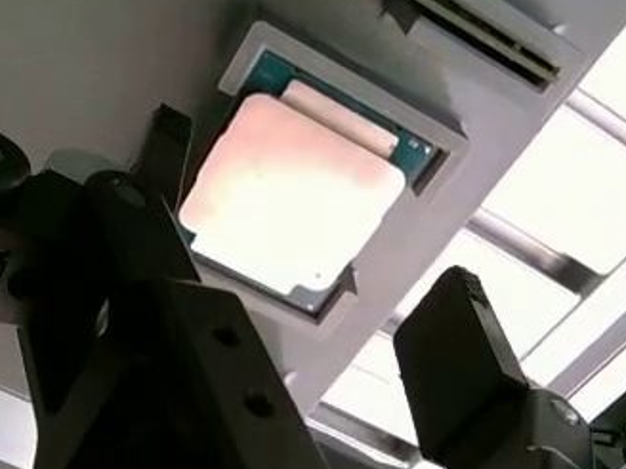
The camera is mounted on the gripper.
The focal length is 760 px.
Between the surface at 126,208 and the surface at 201,235, the distance is 0.071 m.
Between the surface at 39,128 and the surface at 502,195, the distance is 0.121 m.
Between the surface at 218,117 and the surface at 212,275, the distance is 0.040 m.
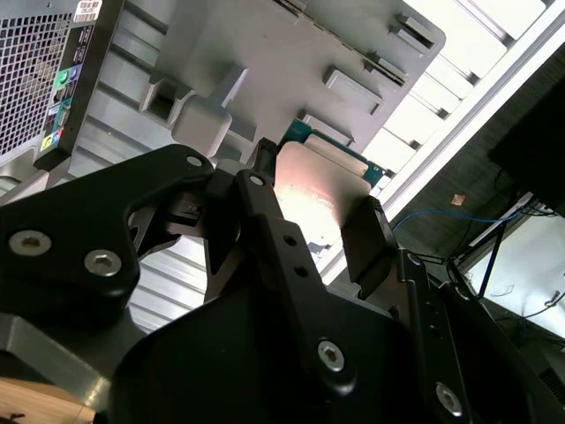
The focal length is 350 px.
Between the surface at 376,279 and the surface at 514,233, the distance is 1.381 m.
Between the surface at 357,279 and the surface at 112,150, the distance is 0.334 m.
Between the surface at 541,192 and the surface at 479,193, the distance is 0.336 m.
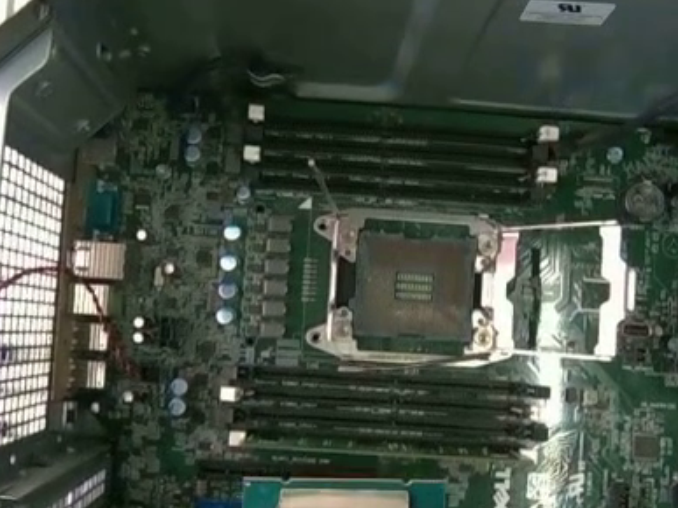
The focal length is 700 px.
Between the surface at 409,379 and the surface at 23,384, the distance is 0.176 m.
Between the surface at 72,16 and the surface at 79,149, the distance is 0.097 m.
Between the surface at 342,484 and the surface at 302,291, the distance is 0.193 m.
